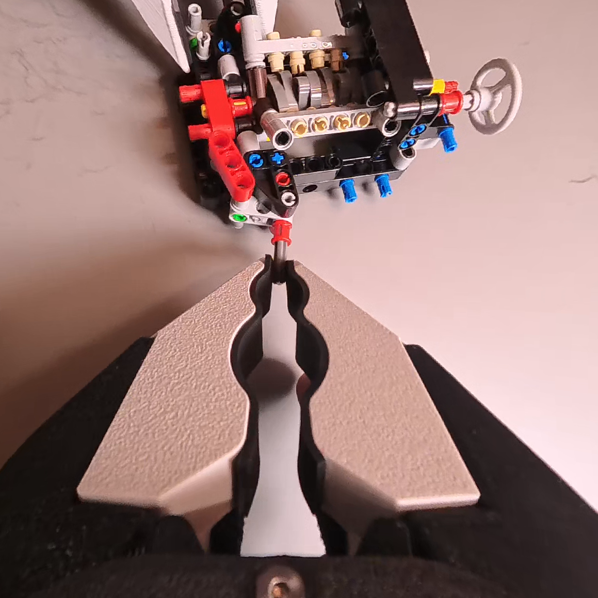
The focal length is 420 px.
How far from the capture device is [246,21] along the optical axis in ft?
0.468

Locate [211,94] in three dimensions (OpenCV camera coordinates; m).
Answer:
(-0.031, -0.071, 0.143)

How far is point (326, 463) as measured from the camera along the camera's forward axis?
7.0cm

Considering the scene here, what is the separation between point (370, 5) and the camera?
146 millimetres

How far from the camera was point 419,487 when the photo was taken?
0.216 feet

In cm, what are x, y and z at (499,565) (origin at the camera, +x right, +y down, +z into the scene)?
(2.6, 3.6, 5.7)

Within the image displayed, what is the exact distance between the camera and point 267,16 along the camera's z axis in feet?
0.507

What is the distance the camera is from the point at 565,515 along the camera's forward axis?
0.063m

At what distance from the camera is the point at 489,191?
0.198 meters

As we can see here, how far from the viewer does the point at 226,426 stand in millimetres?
74

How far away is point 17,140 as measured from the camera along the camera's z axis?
0.511 ft

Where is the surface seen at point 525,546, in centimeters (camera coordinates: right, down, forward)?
(3.1, 3.4, 5.9)
